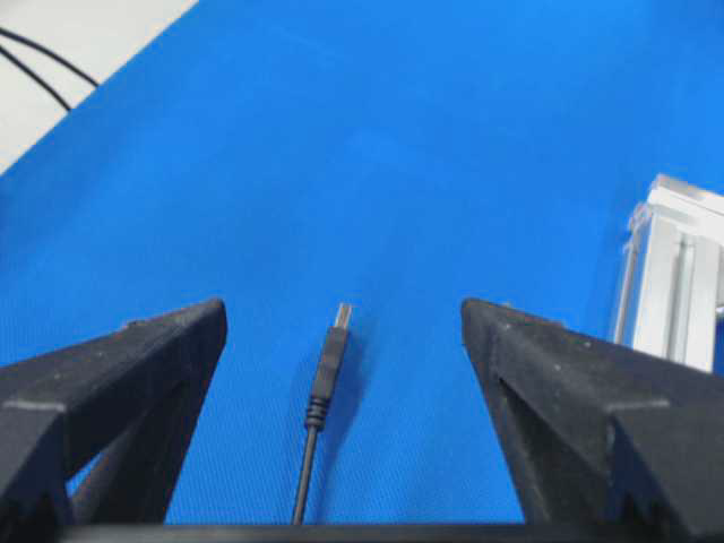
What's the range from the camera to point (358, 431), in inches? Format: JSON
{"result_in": 9.6}
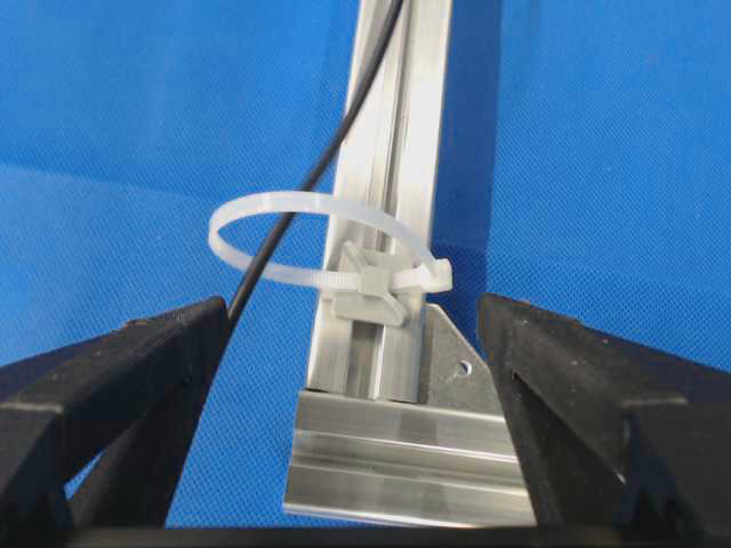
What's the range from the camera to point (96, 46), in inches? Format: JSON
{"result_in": 10.1}
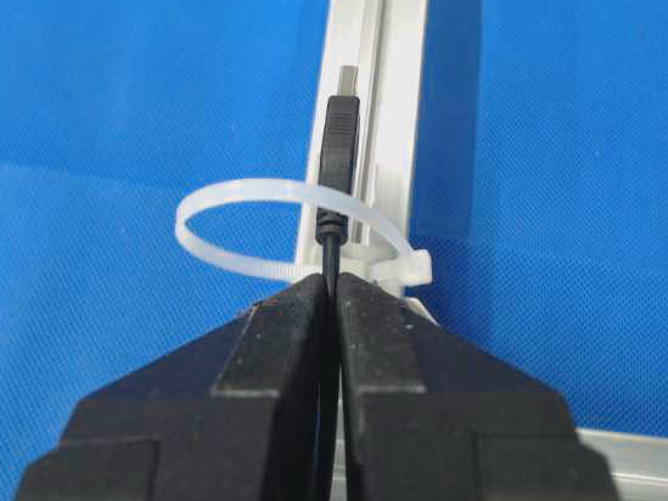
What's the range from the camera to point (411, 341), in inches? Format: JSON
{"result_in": 4.1}
